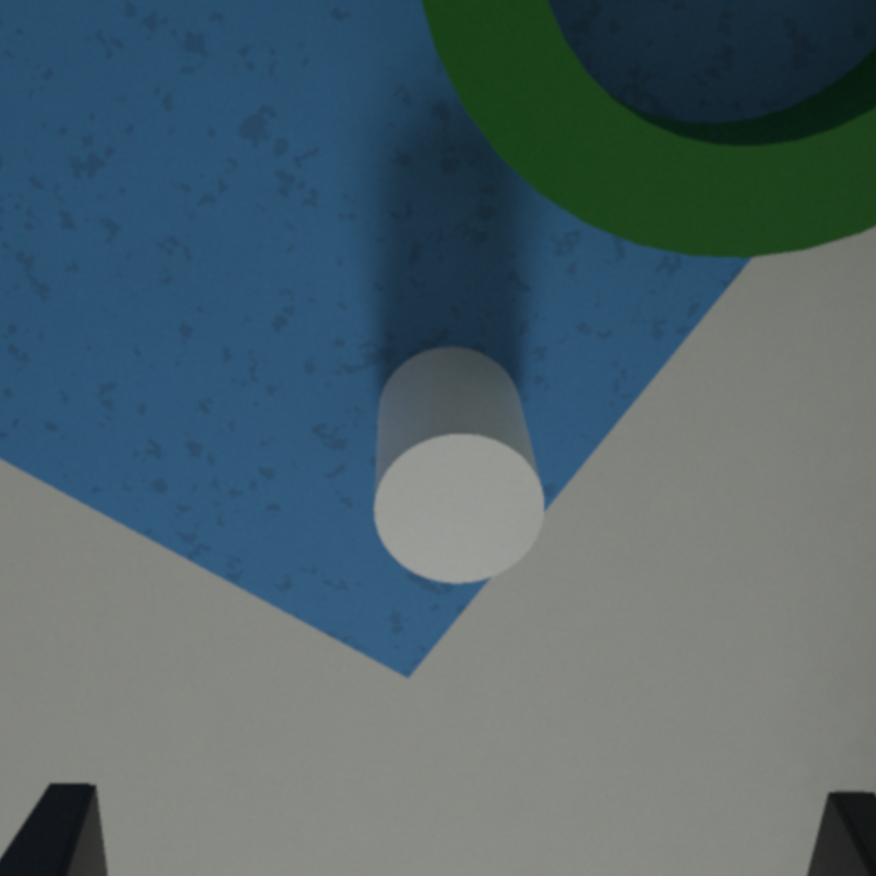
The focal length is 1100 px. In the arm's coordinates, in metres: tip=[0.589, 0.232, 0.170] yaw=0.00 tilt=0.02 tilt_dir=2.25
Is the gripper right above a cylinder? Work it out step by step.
Cylinder: at (455, 468)
Where the gripper would land: (437, 491)
Offset right in the picture ≈ 0.003 m
Offset up in the picture ≈ 0.005 m
Picture right, in the arm's axes = (cos(yaw), sin(yaw)) = (cos(0.00), sin(0.00)) = (1.000, 0.000)
Picture up, in the arm's axes = (-sin(yaw), cos(yaw)) = (0.000, 1.000)
Move = offset right × picture right + offset up × picture up = 0.003 × (1.000, 0.000) + 0.005 × (0.000, 1.000) = (0.003, 0.005) m
Target = tip + move = (0.589, 0.232) + (0.003, 0.005) = (0.592, 0.237) m
Length of the move = √(0.003² + 0.005²) = 0.006 m
Lined up (within 0.02 m)? 0.006 < 0.02, so yes
